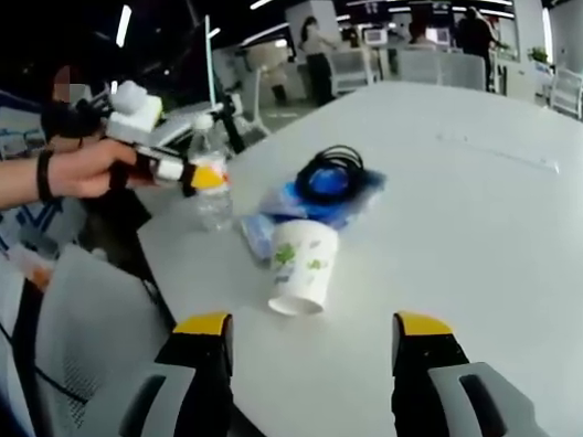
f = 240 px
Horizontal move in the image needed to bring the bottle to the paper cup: right.
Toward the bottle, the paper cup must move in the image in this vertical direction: up.
